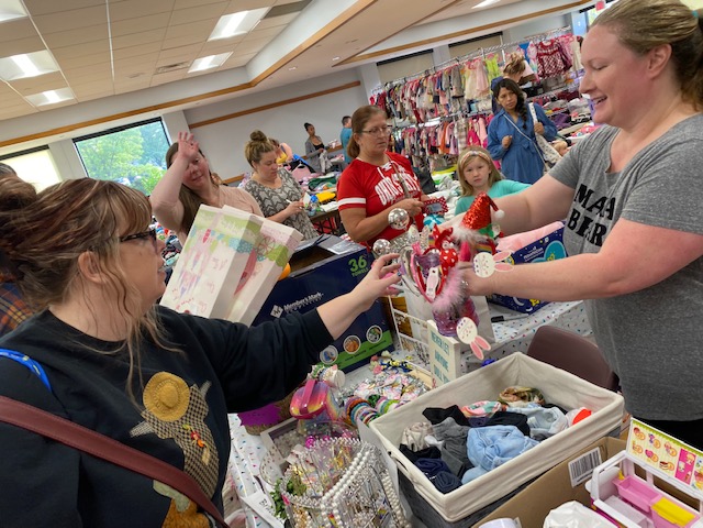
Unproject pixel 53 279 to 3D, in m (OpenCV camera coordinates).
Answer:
(-0.55, 0.03, 0.87)

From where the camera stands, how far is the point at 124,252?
0.93m

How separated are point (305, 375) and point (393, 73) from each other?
15.7 m

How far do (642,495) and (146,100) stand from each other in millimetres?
11633

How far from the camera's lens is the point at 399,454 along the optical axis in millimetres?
1046

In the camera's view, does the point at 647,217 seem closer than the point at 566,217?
Yes

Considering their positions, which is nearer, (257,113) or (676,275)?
(676,275)

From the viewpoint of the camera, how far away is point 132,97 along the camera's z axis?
10375 mm

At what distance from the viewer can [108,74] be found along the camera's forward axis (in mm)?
7738

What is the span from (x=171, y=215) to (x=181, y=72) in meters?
8.67

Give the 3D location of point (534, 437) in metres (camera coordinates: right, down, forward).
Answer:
(0.43, 0.41, 1.12)

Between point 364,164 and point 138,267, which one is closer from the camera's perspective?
point 138,267

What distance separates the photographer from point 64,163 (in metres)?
12.0

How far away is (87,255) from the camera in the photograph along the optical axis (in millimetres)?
875

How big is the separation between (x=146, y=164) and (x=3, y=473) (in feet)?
44.3

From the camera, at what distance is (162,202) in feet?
6.21

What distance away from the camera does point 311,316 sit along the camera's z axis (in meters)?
1.30

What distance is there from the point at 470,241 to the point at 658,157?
1.33ft

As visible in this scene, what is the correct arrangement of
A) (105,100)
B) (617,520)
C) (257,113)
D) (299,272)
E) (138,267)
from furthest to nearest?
(257,113), (105,100), (299,272), (138,267), (617,520)

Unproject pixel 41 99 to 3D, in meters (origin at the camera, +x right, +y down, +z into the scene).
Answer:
(-5.52, -2.92, 8.39)

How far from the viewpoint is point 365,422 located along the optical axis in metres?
1.27

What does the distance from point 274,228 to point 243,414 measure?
2.10 feet

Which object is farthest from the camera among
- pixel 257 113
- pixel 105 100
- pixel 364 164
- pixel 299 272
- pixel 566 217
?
pixel 257 113
